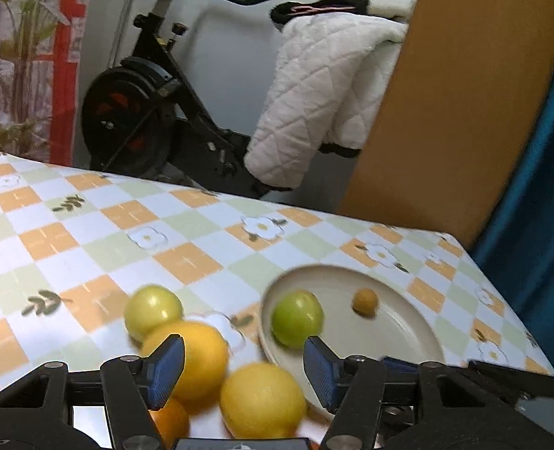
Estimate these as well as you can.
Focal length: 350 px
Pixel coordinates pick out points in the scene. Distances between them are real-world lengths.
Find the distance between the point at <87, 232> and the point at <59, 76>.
0.768 m

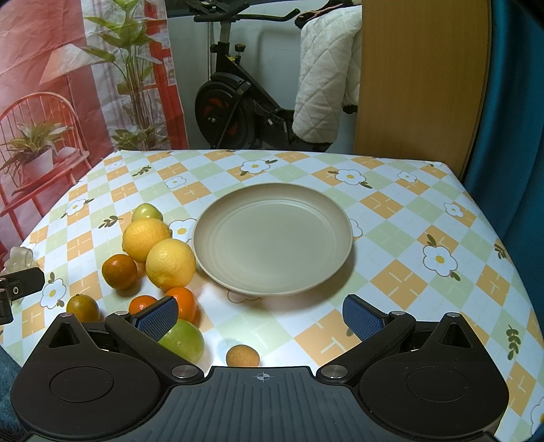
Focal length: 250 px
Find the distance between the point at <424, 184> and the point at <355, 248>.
0.244 m

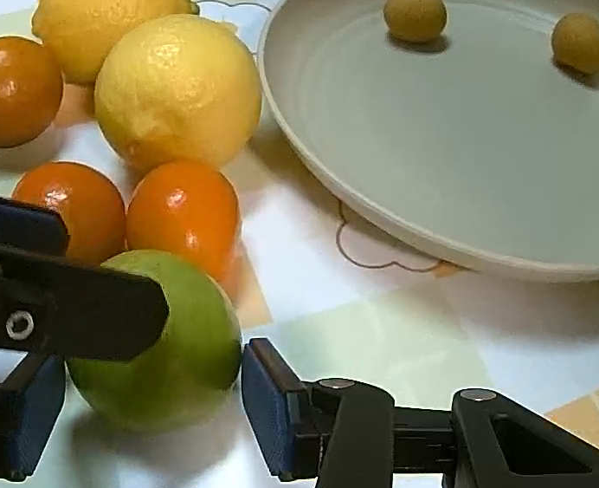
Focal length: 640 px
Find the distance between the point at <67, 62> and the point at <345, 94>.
0.112 m

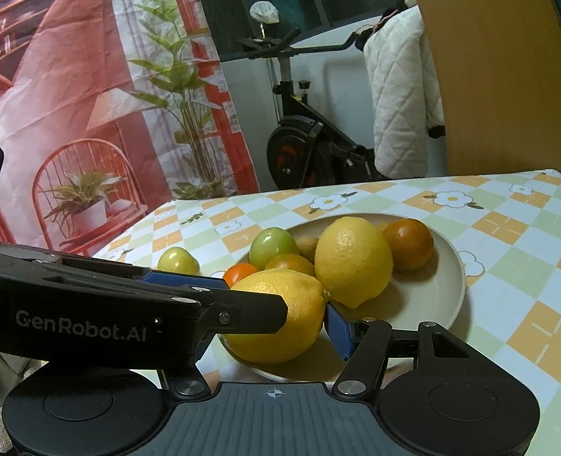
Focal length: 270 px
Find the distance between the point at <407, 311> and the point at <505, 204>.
0.228 m

